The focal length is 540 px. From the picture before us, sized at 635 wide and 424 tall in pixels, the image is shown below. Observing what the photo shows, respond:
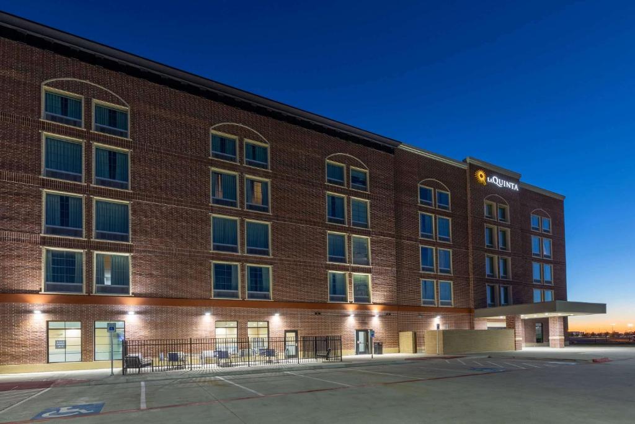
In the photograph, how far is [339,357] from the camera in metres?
37.7

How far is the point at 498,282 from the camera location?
56.3 meters

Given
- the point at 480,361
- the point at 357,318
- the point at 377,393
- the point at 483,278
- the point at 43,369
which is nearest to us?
the point at 377,393

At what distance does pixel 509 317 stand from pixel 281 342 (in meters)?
22.7

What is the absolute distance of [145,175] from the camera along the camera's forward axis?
111ft

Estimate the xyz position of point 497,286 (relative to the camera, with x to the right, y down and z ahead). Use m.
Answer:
(18.57, 7.70, 56.06)

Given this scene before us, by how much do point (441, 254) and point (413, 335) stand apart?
33.3 ft

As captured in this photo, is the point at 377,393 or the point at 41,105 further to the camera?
the point at 41,105

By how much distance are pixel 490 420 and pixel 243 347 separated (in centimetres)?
2477

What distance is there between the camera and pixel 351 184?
4494cm

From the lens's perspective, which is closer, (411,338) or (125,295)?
(125,295)

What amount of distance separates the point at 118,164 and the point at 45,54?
287 inches

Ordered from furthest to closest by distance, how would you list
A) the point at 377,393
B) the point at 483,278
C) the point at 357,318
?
1. the point at 483,278
2. the point at 357,318
3. the point at 377,393

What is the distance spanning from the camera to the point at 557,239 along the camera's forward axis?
214 feet

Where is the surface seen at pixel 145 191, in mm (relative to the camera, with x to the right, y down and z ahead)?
(-10709, -1273, 33719)

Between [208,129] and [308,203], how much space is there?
31.4 feet

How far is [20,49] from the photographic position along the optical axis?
98.9 ft

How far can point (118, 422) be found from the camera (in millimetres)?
14039

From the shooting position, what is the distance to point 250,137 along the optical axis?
39375mm

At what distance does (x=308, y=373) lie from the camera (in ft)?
89.1

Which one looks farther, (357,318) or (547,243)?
(547,243)

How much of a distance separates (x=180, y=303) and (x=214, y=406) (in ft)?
60.8

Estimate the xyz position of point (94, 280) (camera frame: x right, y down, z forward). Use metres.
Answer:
(-12.85, 3.93, 31.23)
